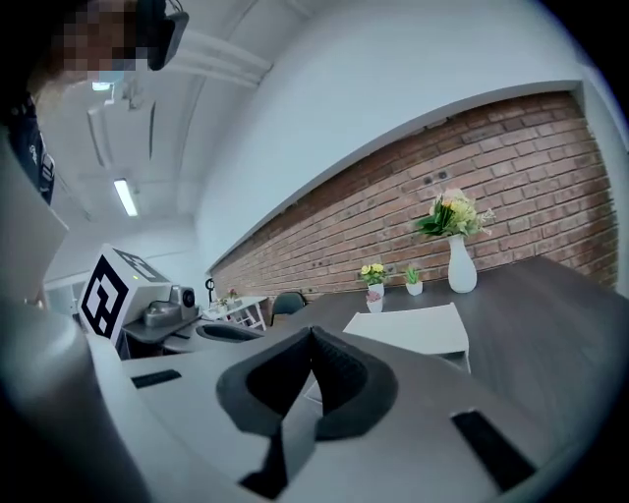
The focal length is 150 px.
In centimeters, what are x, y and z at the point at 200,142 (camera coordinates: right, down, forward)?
(-164.6, -158.8, 152.8)

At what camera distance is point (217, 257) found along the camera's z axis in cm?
201.0

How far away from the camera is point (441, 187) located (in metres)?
0.484

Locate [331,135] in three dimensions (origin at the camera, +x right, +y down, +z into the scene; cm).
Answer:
(8.1, -58.4, 62.0)

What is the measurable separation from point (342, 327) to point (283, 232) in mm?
853

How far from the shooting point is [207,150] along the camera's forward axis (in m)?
1.713

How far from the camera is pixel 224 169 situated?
1.441 m

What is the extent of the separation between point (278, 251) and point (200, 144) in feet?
6.943

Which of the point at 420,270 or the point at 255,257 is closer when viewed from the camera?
the point at 420,270

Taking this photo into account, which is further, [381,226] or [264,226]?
[264,226]

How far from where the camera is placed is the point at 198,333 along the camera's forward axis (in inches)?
3.85

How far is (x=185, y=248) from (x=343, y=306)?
12.410 ft

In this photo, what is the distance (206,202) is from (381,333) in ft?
9.065

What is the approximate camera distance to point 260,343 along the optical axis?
7.8 centimetres

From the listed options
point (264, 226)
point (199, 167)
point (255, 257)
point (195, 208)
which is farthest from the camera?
point (195, 208)

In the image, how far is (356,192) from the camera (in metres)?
0.732

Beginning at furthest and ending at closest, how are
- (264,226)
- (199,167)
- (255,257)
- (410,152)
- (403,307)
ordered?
(199,167), (255,257), (264,226), (410,152), (403,307)

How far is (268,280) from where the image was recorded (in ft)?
4.559

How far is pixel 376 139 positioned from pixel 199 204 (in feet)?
10.532

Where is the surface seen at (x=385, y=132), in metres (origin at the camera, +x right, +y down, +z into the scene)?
(0.284, -0.490, 0.470)

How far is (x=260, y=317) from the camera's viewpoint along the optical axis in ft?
4.505

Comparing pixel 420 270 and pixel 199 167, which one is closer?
pixel 420 270

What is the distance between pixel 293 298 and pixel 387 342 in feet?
3.101
